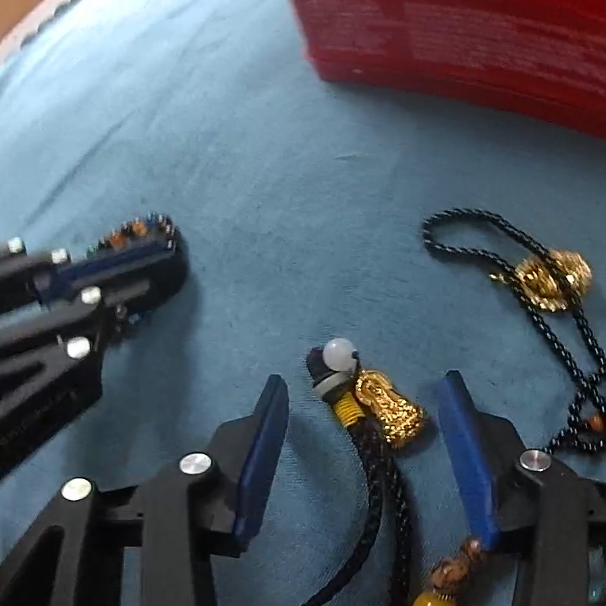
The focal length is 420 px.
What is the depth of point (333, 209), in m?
0.157
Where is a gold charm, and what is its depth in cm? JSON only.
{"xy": [401, 419], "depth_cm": 11.7}
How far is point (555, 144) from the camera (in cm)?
14.9
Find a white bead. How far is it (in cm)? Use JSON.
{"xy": [341, 349], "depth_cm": 12.6}
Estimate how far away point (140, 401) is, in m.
0.141
